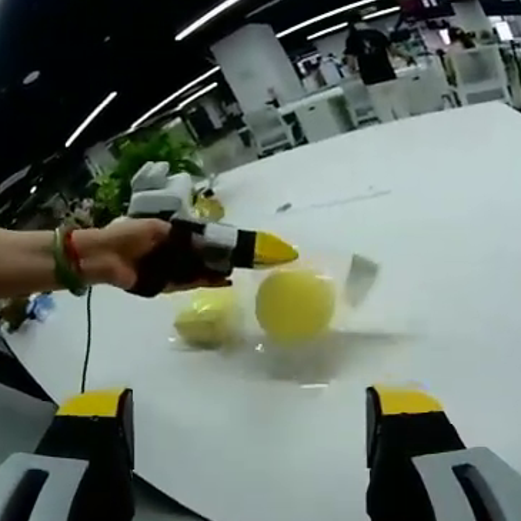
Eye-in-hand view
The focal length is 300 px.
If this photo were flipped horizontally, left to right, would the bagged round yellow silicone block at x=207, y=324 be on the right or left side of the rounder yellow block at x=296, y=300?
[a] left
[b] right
b
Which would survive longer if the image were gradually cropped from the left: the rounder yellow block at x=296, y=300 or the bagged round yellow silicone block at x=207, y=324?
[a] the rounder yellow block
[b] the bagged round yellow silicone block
a
